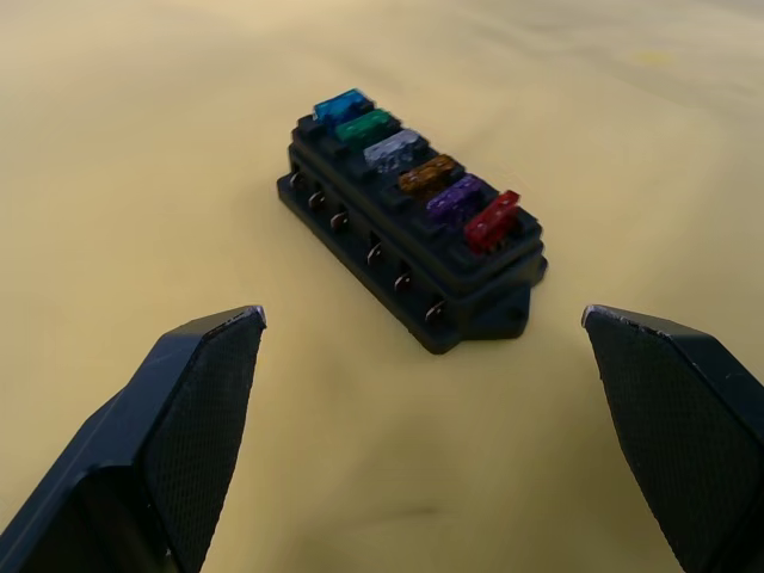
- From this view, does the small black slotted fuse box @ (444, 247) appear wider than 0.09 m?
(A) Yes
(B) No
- (B)
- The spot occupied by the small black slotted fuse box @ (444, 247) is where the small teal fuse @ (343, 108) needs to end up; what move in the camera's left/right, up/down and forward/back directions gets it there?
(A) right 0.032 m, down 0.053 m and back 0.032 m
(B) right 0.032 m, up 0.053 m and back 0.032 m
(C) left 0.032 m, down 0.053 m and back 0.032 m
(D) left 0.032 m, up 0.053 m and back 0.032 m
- (A)
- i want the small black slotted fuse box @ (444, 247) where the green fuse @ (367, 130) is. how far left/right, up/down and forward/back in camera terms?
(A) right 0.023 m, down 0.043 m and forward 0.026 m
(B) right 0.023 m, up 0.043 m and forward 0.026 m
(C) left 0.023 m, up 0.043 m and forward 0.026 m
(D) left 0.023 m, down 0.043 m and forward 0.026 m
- (C)
